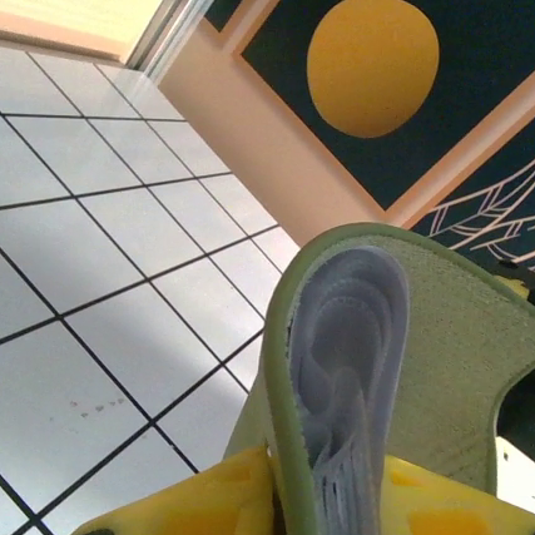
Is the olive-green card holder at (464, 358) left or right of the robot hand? Right
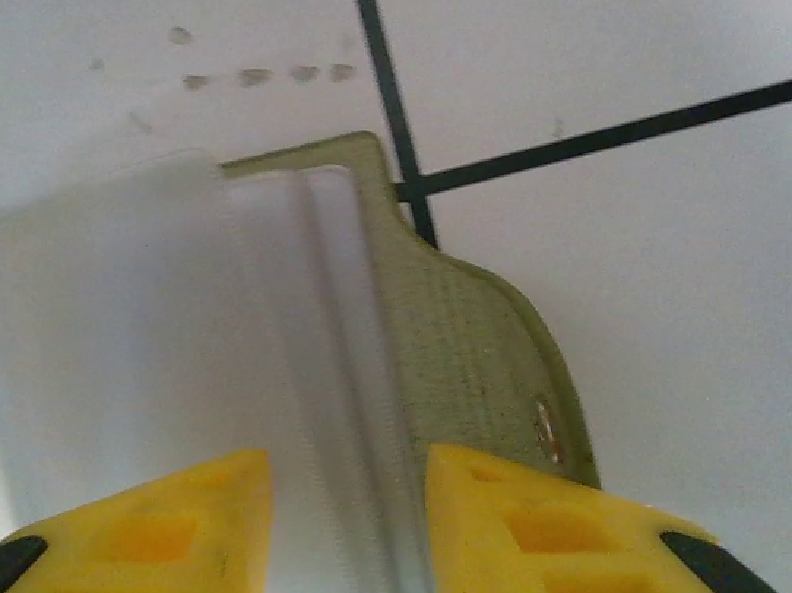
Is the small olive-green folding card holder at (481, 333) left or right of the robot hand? Right
